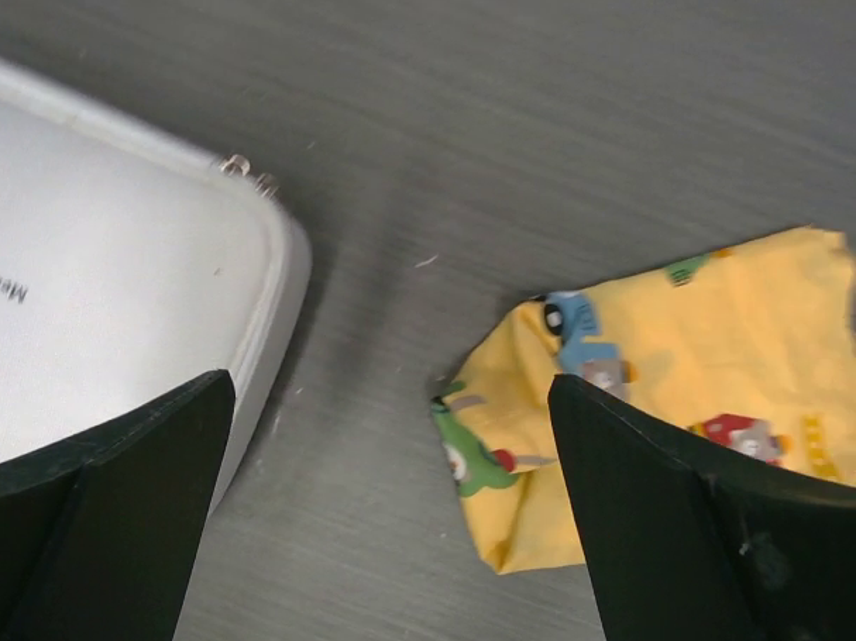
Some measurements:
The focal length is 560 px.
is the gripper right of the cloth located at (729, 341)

no

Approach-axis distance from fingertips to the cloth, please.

about 119 mm

